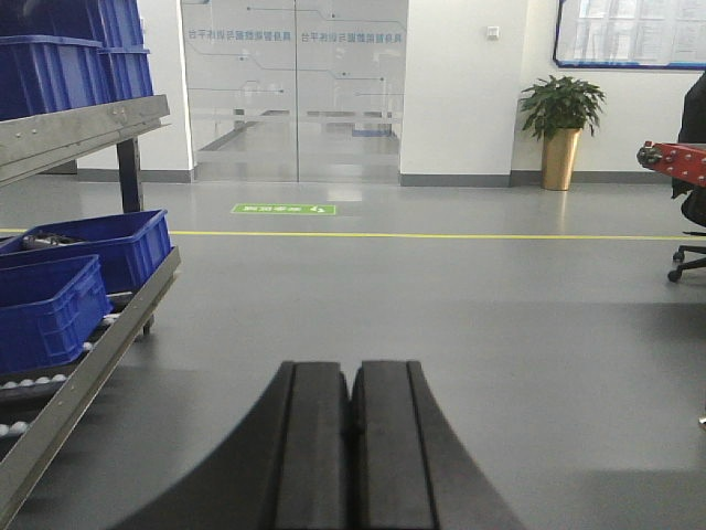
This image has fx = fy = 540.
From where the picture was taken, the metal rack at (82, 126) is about 121 cm away.
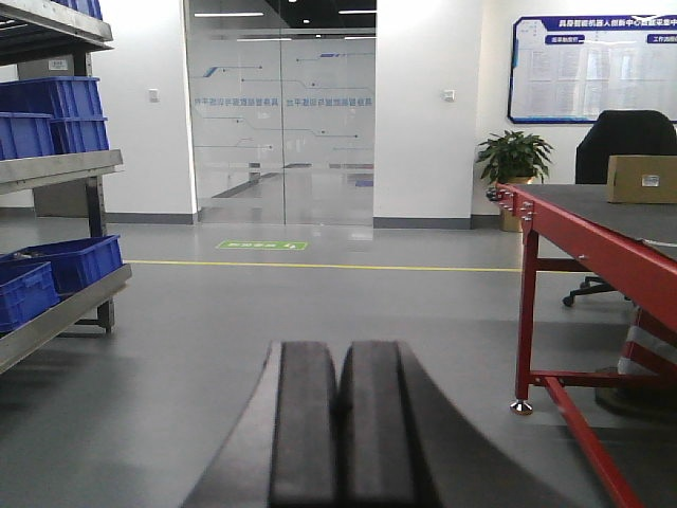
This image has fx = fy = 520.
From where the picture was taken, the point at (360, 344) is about 11 cm away.
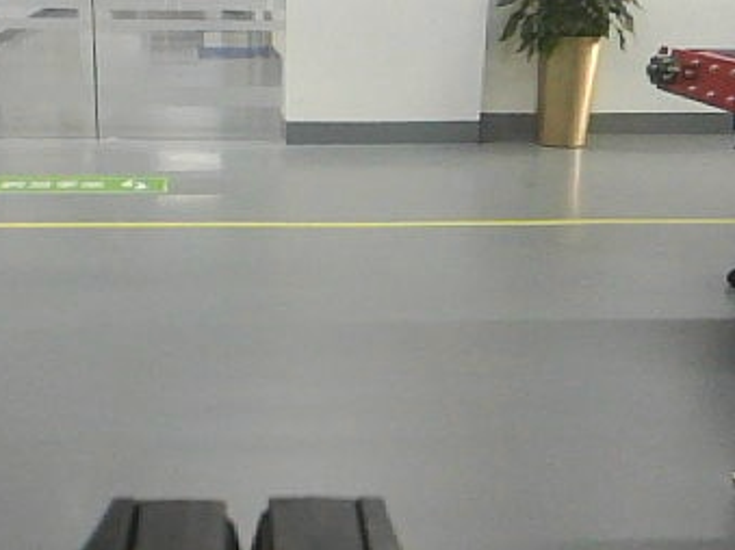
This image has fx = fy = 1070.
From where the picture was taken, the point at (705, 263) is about 346 cm away.
